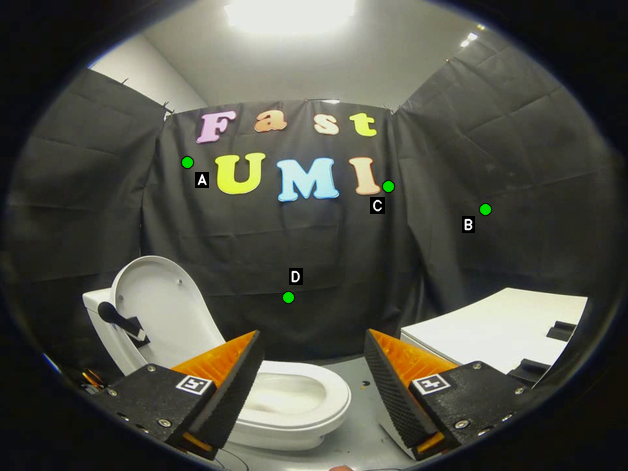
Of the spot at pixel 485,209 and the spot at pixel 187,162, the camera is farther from the spot at pixel 187,162.
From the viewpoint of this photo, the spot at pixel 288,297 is 47.0 inches away.
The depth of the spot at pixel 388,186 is 55.1 inches.
